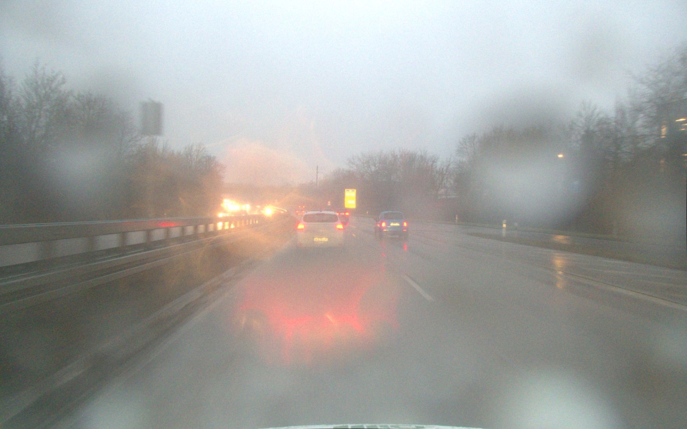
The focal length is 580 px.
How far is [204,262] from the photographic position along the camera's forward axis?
15860mm

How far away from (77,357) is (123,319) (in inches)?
80.5

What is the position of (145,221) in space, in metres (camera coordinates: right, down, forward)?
(-3.75, 0.19, 10.66)

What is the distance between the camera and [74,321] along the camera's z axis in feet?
24.0

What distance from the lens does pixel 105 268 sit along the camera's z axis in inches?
309

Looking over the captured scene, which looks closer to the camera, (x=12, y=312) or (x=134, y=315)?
(x=12, y=312)

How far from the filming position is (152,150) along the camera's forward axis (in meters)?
11.2

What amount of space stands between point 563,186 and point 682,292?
15067 millimetres

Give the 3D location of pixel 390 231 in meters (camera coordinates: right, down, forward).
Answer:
(2.22, 1.02, 30.70)

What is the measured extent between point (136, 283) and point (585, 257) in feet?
66.4

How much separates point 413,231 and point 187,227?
1842 cm

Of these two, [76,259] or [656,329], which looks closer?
[656,329]

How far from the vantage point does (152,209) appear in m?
11.3

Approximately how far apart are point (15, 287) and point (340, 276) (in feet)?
45.0

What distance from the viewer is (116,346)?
251 inches

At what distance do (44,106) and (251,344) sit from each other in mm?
47643

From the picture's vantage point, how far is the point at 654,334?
24.0ft

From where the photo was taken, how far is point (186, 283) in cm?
1123

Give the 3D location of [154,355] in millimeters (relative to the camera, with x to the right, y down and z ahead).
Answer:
(-2074, 1467, 6164)

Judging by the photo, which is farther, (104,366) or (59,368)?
(104,366)

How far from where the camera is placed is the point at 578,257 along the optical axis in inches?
953

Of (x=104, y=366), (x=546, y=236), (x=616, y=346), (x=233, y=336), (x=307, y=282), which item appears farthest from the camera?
(x=546, y=236)

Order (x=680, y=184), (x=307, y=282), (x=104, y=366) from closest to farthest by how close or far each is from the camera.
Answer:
(x=104, y=366) → (x=307, y=282) → (x=680, y=184)
